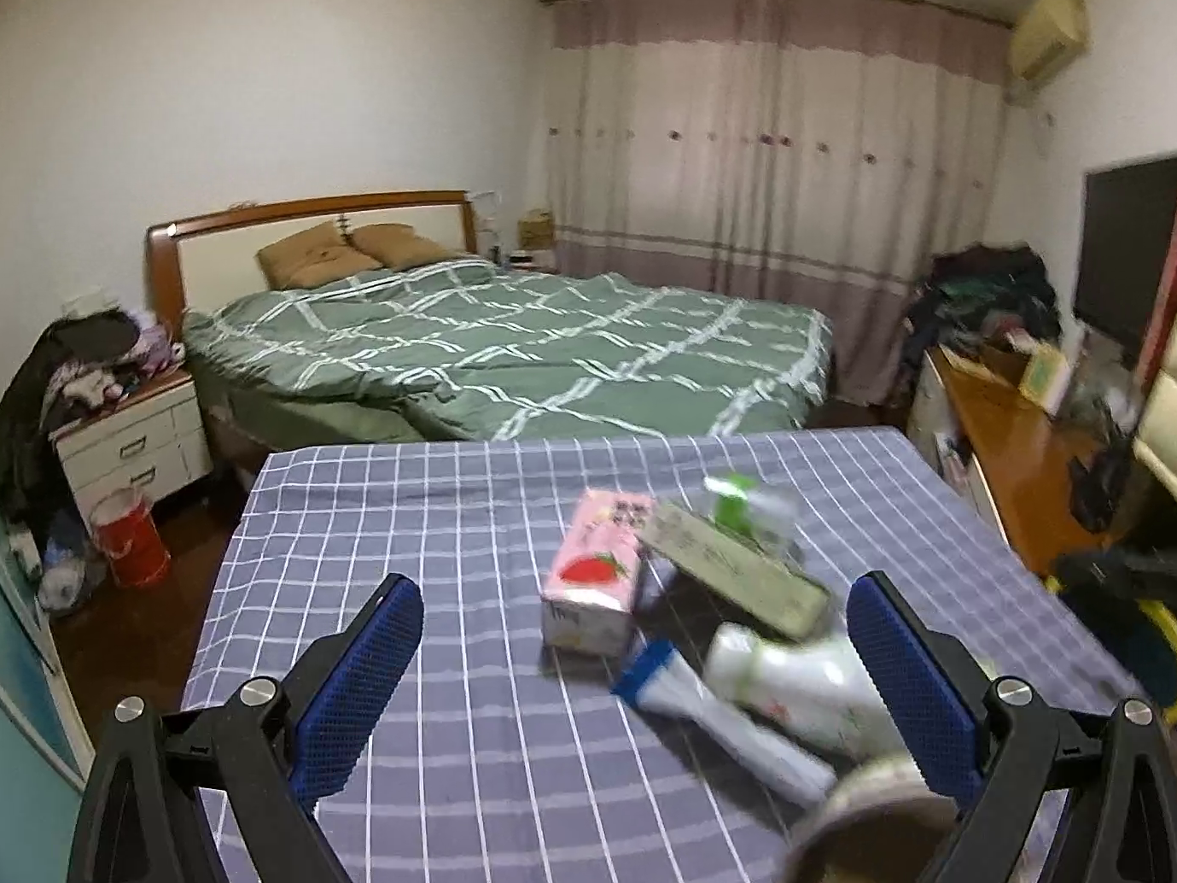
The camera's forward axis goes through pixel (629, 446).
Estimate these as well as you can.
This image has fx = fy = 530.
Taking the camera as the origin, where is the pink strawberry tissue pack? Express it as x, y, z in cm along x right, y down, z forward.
(-2.0, 7.9, 28.3)
